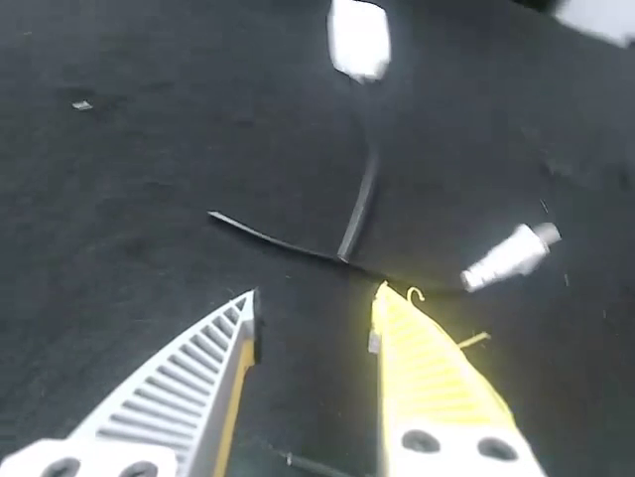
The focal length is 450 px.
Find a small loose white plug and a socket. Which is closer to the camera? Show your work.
Small loose white plug: pixel (506, 256), depth ≈ 23.4 cm
Socket: pixel (357, 37), depth ≈ 28.0 cm
Depths: 23.4 < 28.0
Closer to the camera: small loose white plug
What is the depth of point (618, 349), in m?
0.223
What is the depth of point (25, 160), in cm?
21.2
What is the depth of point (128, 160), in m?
0.223
